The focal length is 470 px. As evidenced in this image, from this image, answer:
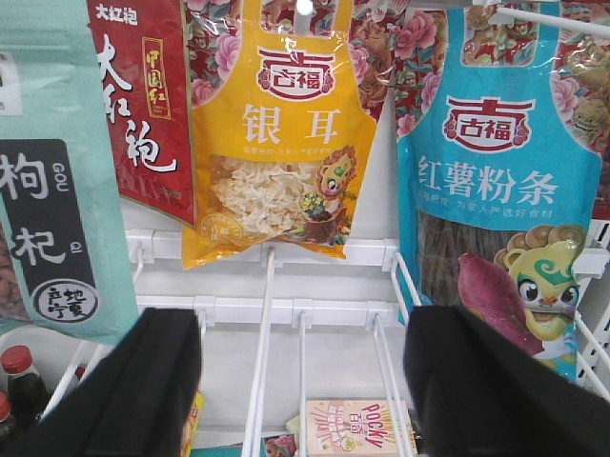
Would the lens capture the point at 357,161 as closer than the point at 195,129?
No

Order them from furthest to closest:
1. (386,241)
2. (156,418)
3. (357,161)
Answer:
(386,241)
(357,161)
(156,418)

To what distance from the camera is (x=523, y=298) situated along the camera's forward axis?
0.446 m

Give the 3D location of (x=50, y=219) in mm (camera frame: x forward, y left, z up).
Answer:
(220, 117, -2)

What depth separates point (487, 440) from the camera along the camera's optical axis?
0.074 meters

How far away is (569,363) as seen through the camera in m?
0.459

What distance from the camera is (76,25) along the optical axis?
0.183m

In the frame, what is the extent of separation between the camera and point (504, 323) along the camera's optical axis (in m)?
0.465

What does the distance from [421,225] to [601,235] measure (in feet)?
0.861

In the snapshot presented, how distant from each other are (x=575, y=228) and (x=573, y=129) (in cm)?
9.0

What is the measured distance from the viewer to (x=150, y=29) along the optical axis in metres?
0.372

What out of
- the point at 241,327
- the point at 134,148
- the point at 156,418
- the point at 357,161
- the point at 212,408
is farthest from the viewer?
the point at 212,408

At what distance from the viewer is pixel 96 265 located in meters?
0.238

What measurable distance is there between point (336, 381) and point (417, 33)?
0.486 m

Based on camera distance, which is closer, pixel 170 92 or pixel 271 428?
pixel 170 92

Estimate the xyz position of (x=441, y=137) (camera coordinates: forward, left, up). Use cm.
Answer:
(43.8, -13.0, 7.2)

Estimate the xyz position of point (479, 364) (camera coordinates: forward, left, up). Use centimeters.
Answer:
(9.2, -3.5, -2.9)

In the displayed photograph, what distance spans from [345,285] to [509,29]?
1.115ft

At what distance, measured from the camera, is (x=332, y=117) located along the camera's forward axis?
421 millimetres

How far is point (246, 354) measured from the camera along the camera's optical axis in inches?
25.84

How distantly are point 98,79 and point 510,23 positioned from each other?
0.328 metres

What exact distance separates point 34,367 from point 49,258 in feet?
1.461

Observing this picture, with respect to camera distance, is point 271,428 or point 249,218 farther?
point 271,428
